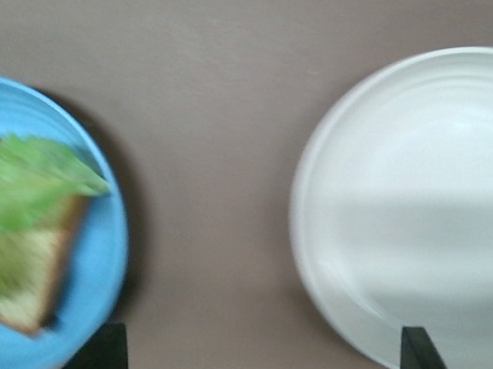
Getting the fingertips onto the plate at (474, 195) requires moving five inches right, one inch up and five inches forward.
